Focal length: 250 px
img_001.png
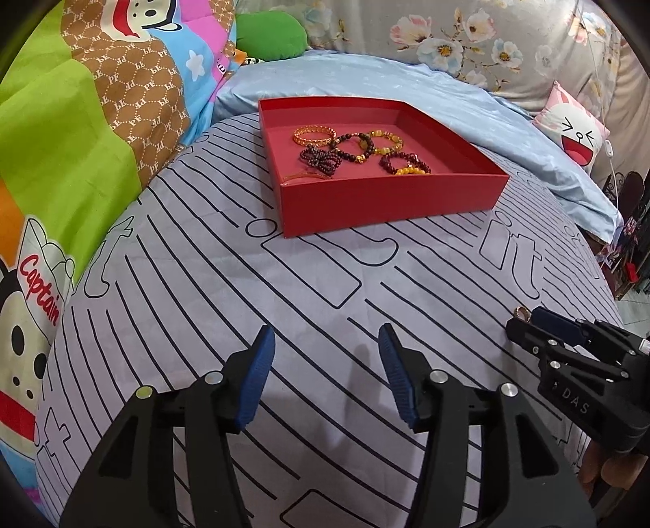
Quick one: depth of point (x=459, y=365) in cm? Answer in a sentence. Point (x=459, y=365) has a depth from the camera of 13.7 cm.
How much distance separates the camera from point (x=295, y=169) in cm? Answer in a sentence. Point (x=295, y=169) lies at roughly 25.4 cm from the camera.
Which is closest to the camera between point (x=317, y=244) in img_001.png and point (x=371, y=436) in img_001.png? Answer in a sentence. Comparing point (x=317, y=244) in img_001.png and point (x=371, y=436) in img_001.png, the smaller distance from the camera belongs to point (x=371, y=436) in img_001.png.
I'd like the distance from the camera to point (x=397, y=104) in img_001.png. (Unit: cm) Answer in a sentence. The camera is separated from point (x=397, y=104) in img_001.png by 34.4 cm.
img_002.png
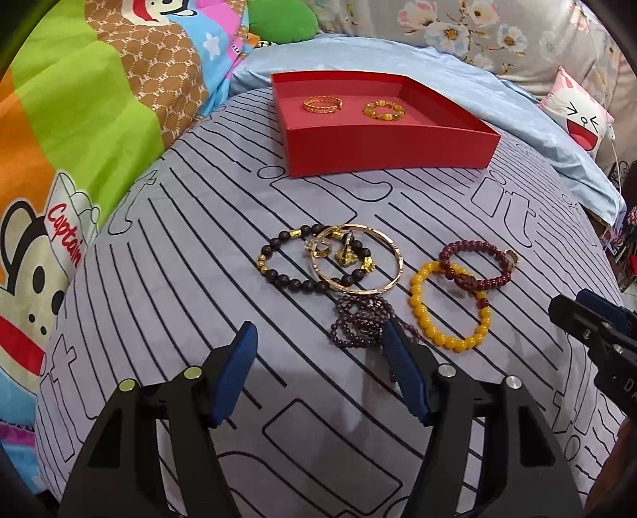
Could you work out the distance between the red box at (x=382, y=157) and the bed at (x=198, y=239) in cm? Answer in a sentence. As the crow flies, the red box at (x=382, y=157) to the bed at (x=198, y=239) is 17.0 cm.
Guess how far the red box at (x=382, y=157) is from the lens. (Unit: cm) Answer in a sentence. The range from the camera to the red box at (x=382, y=157) is 20.3 cm.
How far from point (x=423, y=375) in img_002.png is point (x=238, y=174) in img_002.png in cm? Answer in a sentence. As the crow flies, point (x=238, y=174) in img_002.png to point (x=423, y=375) in img_002.png is 21.4 cm.
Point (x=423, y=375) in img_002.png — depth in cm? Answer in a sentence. Point (x=423, y=375) in img_002.png lies at roughly 7.2 cm from the camera.
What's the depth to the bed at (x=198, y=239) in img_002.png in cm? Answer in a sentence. Measured from the camera, the bed at (x=198, y=239) in img_002.png is 16.7 cm away.
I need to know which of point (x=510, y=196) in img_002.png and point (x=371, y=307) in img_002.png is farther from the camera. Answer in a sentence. Of point (x=510, y=196) in img_002.png and point (x=371, y=307) in img_002.png, the one with the larger depth is point (x=510, y=196) in img_002.png.
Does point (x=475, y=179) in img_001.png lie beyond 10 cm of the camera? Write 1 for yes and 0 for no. 1
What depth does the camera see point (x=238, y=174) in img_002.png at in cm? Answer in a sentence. The depth of point (x=238, y=174) in img_002.png is 21.2 cm.
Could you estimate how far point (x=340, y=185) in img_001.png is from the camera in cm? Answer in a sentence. The estimated depth of point (x=340, y=185) in img_001.png from the camera is 16.2 cm.
